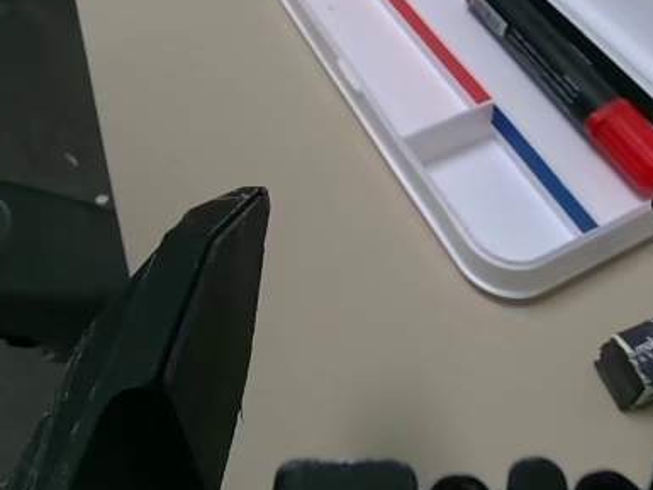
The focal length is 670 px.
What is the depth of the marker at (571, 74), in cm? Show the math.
Actual span ≈ 1.8 cm
Endpoints: (549, 96), (586, 61)
Apparent span = √((586 - 549)² + (96 - 61)²) = 51 px
Depth = focal length · actual span / apparent span = 670 · 1.8 / 51 = 23.6 cm
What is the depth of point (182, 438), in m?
0.080
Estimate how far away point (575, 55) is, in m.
0.239
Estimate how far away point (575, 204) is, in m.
0.206
